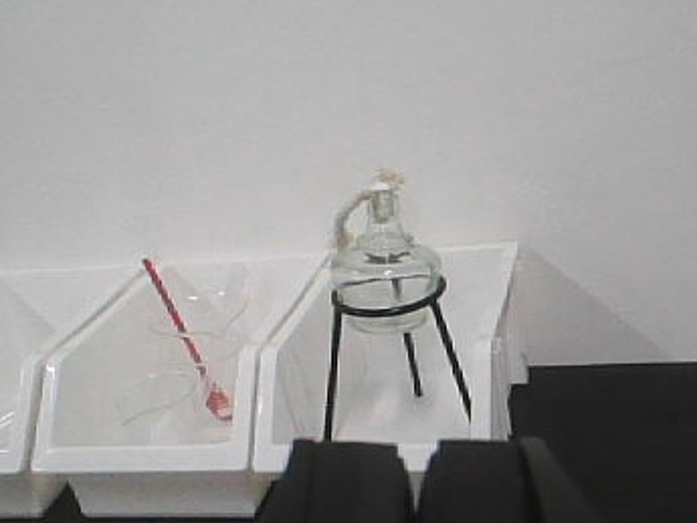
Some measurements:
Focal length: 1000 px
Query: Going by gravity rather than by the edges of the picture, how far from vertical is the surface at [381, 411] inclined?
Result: 82°.
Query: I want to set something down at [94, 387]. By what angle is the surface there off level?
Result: 76°.
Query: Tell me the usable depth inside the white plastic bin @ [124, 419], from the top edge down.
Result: 95 millimeters.
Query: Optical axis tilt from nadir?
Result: 69°.
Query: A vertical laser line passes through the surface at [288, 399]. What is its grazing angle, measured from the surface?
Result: 5°.
